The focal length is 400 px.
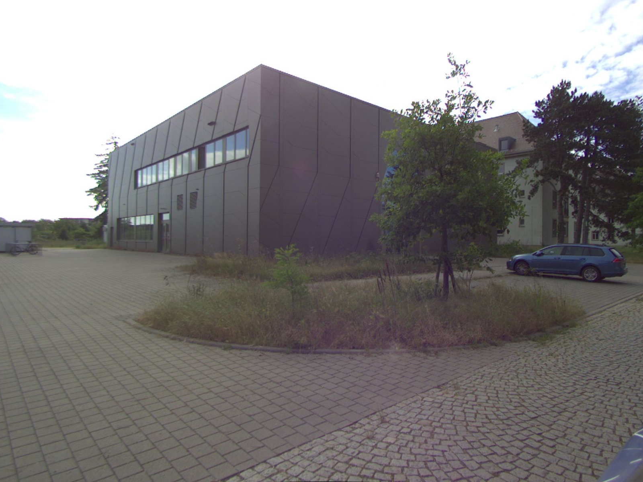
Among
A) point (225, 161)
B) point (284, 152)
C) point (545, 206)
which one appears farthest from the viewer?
point (545, 206)

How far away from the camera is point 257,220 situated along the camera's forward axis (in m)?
20.7

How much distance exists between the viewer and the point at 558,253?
1682 cm

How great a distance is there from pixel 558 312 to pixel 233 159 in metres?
18.6

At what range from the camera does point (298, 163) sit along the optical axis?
73.0 feet

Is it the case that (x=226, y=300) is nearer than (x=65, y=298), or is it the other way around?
(x=226, y=300)

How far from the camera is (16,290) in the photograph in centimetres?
1068

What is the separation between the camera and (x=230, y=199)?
22.7m

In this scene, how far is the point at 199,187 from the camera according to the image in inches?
1022

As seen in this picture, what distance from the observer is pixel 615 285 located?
14288mm

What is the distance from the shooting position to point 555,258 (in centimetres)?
1681

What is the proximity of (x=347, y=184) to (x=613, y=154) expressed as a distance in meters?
30.1

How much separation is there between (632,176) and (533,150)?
10.4 m

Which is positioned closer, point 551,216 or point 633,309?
point 633,309

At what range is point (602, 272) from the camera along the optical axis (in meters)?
15.7

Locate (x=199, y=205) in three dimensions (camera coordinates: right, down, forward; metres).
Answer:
(-7.89, -2.24, 25.86)

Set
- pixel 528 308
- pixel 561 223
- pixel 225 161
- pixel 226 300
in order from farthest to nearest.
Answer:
pixel 561 223 > pixel 225 161 > pixel 528 308 > pixel 226 300

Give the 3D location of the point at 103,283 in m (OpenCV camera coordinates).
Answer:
(-6.61, 1.23, 12.21)

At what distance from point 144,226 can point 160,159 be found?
6.32 metres

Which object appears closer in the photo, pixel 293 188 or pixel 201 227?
pixel 293 188

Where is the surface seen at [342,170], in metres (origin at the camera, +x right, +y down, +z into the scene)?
(1.30, -4.23, 24.57)

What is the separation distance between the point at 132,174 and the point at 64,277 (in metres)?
25.1

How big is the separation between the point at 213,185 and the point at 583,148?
35.1 m
